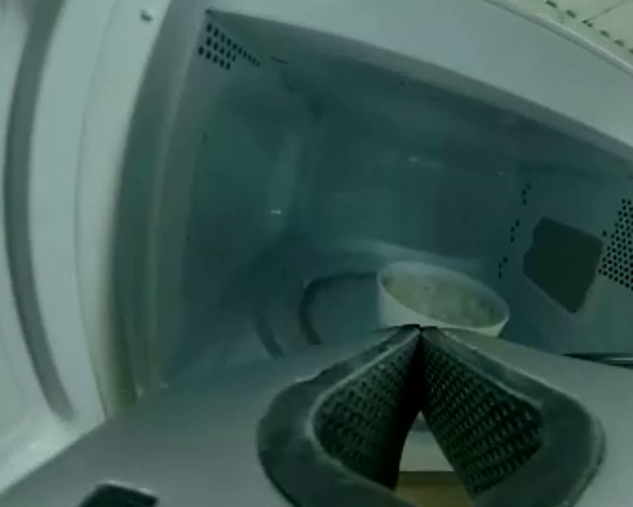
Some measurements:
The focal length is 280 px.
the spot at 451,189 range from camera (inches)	13
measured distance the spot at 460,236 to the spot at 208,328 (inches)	13
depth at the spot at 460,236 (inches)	14
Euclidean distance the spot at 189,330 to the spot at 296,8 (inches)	7
